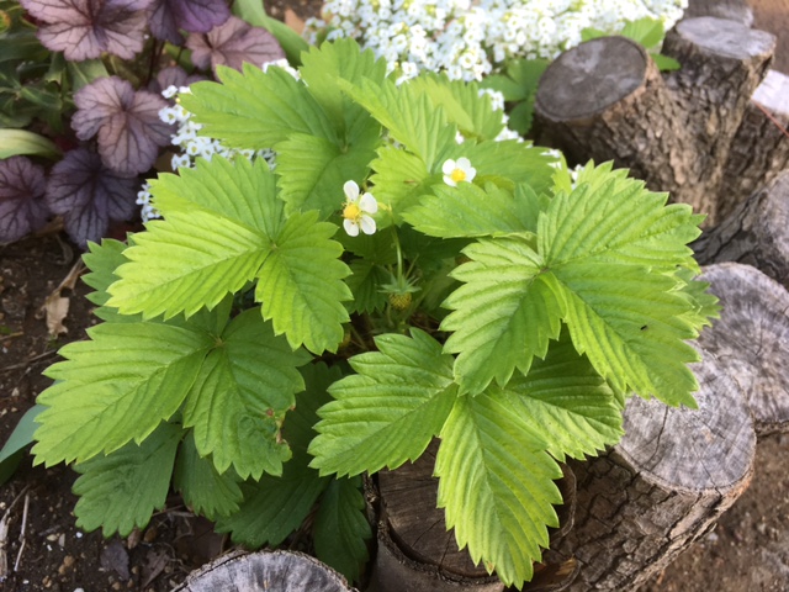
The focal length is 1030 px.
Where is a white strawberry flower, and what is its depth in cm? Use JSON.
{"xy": [358, 210], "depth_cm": 35.5}
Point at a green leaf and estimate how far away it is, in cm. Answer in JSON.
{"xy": [497, 486], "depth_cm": 33.3}
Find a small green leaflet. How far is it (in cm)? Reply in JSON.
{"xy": [116, 389], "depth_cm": 34.9}
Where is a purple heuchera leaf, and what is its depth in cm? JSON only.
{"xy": [121, 123], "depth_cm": 48.8}
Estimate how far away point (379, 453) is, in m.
0.331
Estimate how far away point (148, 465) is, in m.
0.390
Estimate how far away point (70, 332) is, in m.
0.508
